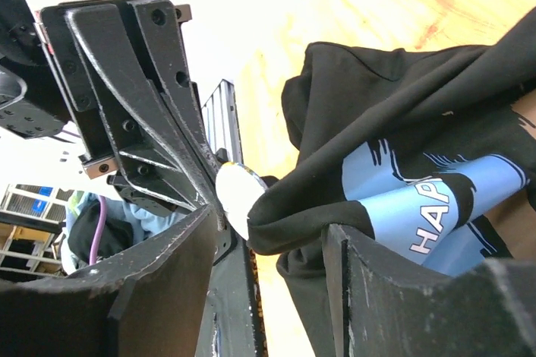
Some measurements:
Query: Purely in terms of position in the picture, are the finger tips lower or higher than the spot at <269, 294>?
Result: Higher.
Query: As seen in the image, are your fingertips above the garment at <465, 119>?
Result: No.
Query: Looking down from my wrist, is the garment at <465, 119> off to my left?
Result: No.
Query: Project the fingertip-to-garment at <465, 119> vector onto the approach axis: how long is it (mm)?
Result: 40 millimeters.
